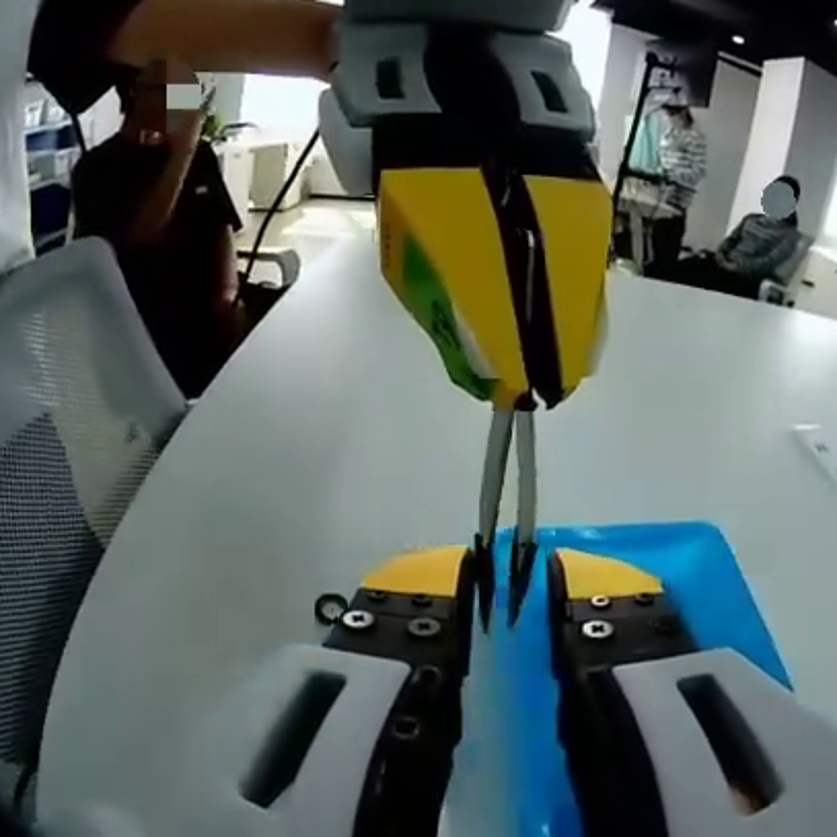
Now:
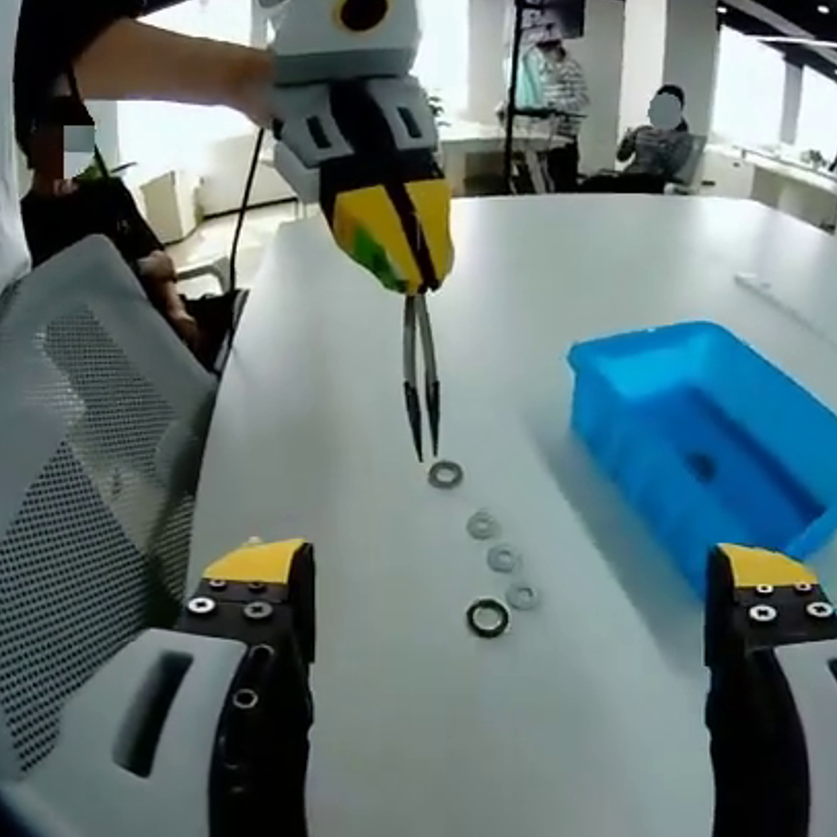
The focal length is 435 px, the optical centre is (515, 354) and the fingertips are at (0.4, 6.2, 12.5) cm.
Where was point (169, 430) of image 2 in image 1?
[120, 449]
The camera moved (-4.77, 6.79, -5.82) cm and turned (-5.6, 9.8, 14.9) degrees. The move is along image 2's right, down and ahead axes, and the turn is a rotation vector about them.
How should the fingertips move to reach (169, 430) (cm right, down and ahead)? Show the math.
Match in image 1: (120, 449)
Lens distortion: too large to triangulate
Estimated depth ≈ 22.5 cm
Right of the camera ≈ -23.7 cm
Down from the camera ≈ 5.2 cm
Offset = (right, down, depth) − fingertips = (-23.7, 5.2, 22.5) − (0.4, 6.2, 12.5) = (-24.1, -1.0, 10.0) cm
Is that point where the fingertips would close? no
